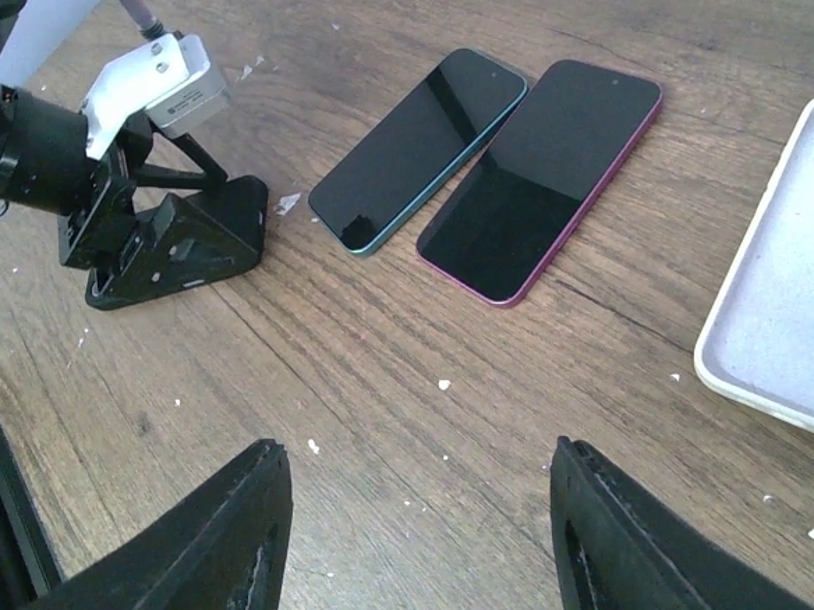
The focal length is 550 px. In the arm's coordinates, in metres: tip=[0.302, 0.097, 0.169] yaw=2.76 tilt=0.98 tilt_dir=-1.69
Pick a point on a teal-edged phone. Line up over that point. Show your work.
Teal-edged phone: at (416, 145)
Going straight down, the gripper lands at: (557, 529)
Gap right in the image ≈ -0.059 m
Gap up in the image ≈ 0.217 m
Image right, in the arm's axes = (cos(yaw), sin(yaw)) = (cos(2.76), sin(2.76)) = (-0.928, 0.372)
Image up, in the arm's axes = (-sin(yaw), cos(yaw)) = (-0.372, -0.928)
Move = gap right * image right + gap up * image up = -0.059 * (-0.928, 0.372) + 0.217 * (-0.372, -0.928) = (-0.026, -0.223) m
New position = tip + move = (0.302, 0.097) + (-0.026, -0.223) = (0.276, -0.126) m
Length of the move = sqrt((-0.026)^2 + (-0.223)^2) = 0.225 m
Lined up before moving (within 0.02 m)? 0.225 >= 0.02, so no
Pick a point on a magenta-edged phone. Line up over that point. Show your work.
Magenta-edged phone: at (541, 173)
Going straight down, the gripper lands at: (557, 529)
Gap right in the image ≈ 0.013 m (measured parallel to the ground, though from here the point appears left of the landing spot)
Gap up in the image ≈ 0.173 m
Image right, in the arm's axes = (cos(yaw), sin(yaw)) = (cos(2.76), sin(2.76)) = (-0.928, 0.372)
Image up, in the arm's axes = (-sin(yaw), cos(yaw)) = (-0.372, -0.928)
Move = gap right * image right + gap up * image up = 0.013 * (-0.928, 0.372) + 0.173 * (-0.372, -0.928) = (-0.076, -0.156) m
New position = tip + move = (0.302, 0.097) + (-0.076, -0.156) = (0.226, -0.059) m
Length of the move = sqrt((-0.076)^2 + (-0.156)^2) = 0.174 m
Lined up before moving (within 0.02 m)? 0.174 >= 0.02, so no
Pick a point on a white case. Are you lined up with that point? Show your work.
White case: at (806, 291)
Going straight down, the gripper lands at: (557, 529)
Gap right in the image ≈ 0.113 m
Gap up in the image ≈ 0.087 m
Image right, in the arm's axes = (cos(yaw), sin(yaw)) = (cos(2.76), sin(2.76)) = (-0.928, 0.372)
Image up, in the arm's axes = (-sin(yaw), cos(yaw)) = (-0.372, -0.928)
Move = gap right * image right + gap up * image up = 0.113 * (-0.928, 0.372) + 0.087 * (-0.372, -0.928) = (-0.137, -0.039) m
New position = tip + move = (0.302, 0.097) + (-0.137, -0.039) = (0.165, 0.058) m
Length of the move = sqrt((-0.137)^2 + (-0.039)^2) = 0.142 m
Lined up (within 0.02 m)? 0.142 >= 0.02, so no
